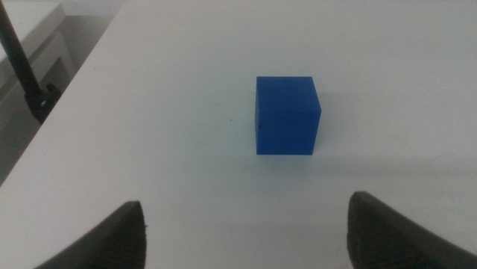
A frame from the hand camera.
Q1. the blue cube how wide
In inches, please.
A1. To fit around the blue cube, the fingers should spread 1.9 inches.

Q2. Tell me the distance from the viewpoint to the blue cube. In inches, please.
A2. The range from the camera to the blue cube is 10.2 inches.

